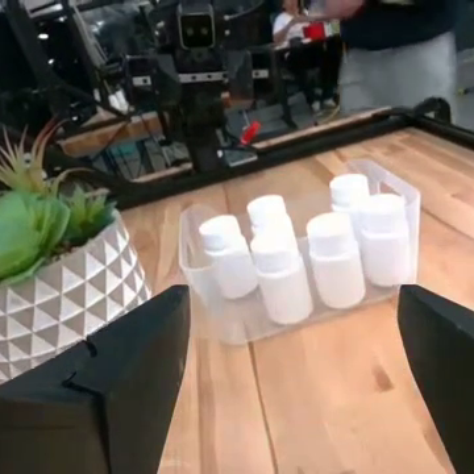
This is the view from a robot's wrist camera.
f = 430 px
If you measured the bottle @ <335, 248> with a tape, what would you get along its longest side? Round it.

8 centimetres.

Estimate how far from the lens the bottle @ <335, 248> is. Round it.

Depth: 30 centimetres.

